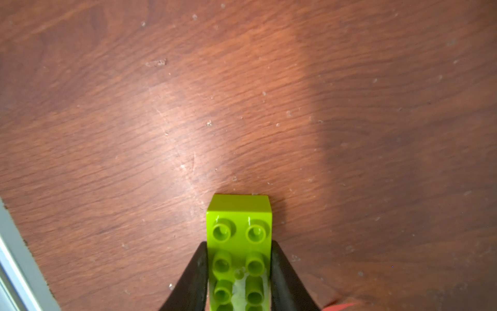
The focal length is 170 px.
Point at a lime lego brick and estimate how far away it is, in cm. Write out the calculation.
Location: (239, 215)
Edges: (207, 252), (270, 252)
Apparent size = 270 - 207 = 63 px
True size ≈ 3.1 cm
Depth = focal length * true size / apparent size = 170 * 3.1 / 63 = 8.4 cm
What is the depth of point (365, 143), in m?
0.091
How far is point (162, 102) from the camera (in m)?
0.092
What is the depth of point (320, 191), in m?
0.097
